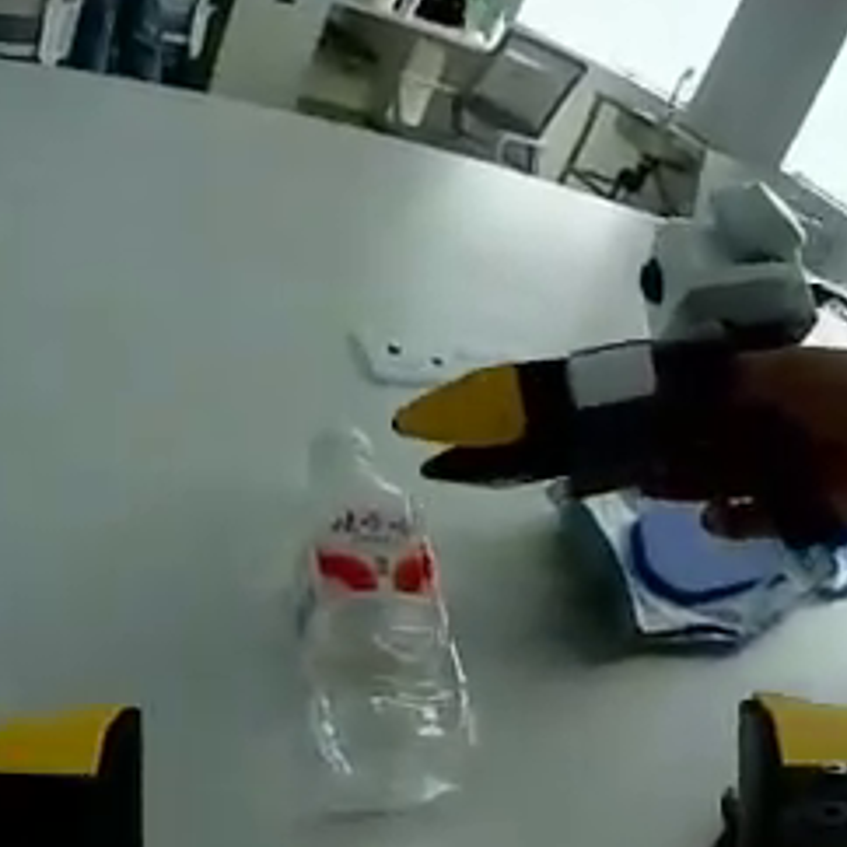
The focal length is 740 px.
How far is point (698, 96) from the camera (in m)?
3.040
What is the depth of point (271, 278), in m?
0.527
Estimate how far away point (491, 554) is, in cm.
37.7
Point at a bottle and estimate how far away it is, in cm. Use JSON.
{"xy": [407, 666], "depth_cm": 24.8}
